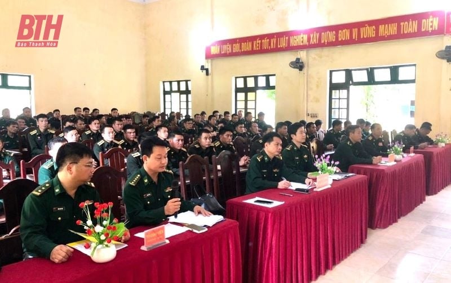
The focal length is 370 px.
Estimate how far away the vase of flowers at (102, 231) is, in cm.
152.5
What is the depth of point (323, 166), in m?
3.154
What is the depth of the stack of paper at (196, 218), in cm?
210.7
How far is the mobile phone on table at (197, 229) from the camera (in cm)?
193.2
